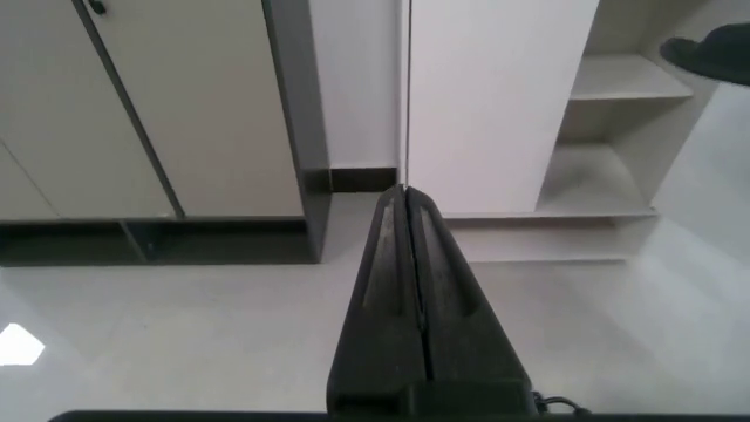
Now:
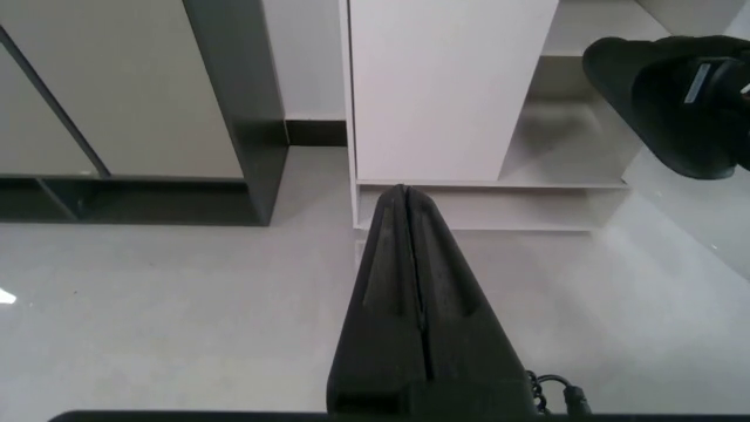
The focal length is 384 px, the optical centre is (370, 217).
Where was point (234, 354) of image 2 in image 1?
[296, 381]
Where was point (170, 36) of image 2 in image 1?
[257, 94]
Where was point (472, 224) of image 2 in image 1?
[512, 256]
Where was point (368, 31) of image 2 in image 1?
[422, 84]
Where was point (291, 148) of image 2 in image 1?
[334, 195]
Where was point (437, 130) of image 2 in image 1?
[479, 167]
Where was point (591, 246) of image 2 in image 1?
[627, 274]
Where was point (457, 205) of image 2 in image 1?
[497, 238]
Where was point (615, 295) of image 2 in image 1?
[658, 319]
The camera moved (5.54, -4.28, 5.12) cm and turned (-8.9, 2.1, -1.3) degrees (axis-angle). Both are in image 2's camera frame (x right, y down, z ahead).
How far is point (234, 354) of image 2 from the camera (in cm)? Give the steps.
Same point in image 1: (296, 381)
Lens distortion: small
Without the rotation = (296, 381) rotated by (8.9, -2.1, 1.3) degrees = (283, 314)
Disparity in x = 283 - 234 = 49 px
Pixels from centre = 283 - 370 = -87 px
Depth = (focal length * move right - pixels from centre * move ahead) / disparity = (384 * 5.54 - (-87) * 5.12) / 49 = (2127.36 - (-445.44)) / 49 = 2572.8 / 49 = 52.5 cm
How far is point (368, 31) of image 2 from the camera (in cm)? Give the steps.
Same point in image 1: (422, 84)
Lens distortion: small
Without the rotation = (422, 84) rotated by (8.9, -2.1, 1.3) degrees = (415, 15)
Disparity in x = 415 - 368 = 47 px
Pixels from centre = 415 - 370 = 45 px
Depth = (focal length * move right - pixels from centre * move ahead) / disparity = (384 * 5.54 - 45 * 5.12) / 47 = (2127.36 - 230.4) / 47 = 1896.96 / 47 = 40.4 cm
